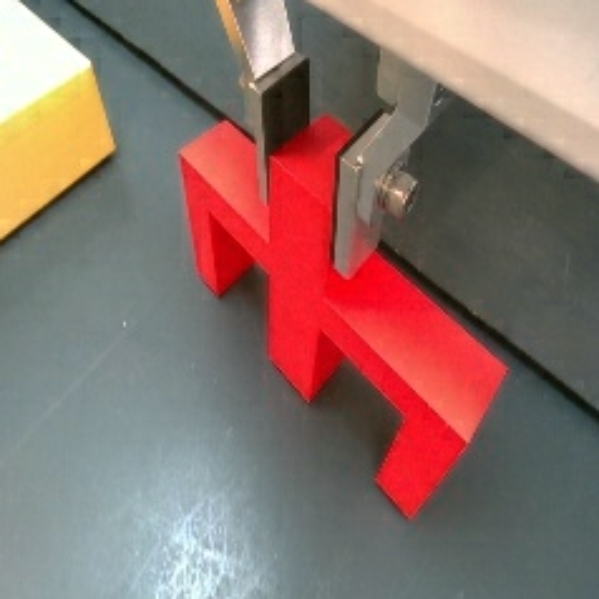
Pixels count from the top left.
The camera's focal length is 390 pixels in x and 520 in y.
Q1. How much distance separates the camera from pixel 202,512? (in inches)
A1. Roughly 7.2 in

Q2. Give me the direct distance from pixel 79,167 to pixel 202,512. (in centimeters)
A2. Roughly 19.3 cm

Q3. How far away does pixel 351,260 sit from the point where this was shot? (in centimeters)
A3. Roughly 13.1 cm

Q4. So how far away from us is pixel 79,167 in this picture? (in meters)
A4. Roughly 0.262 m

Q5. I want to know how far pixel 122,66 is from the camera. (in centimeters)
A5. Roughly 33.2 cm

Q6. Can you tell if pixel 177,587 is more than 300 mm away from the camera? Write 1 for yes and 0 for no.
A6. 0

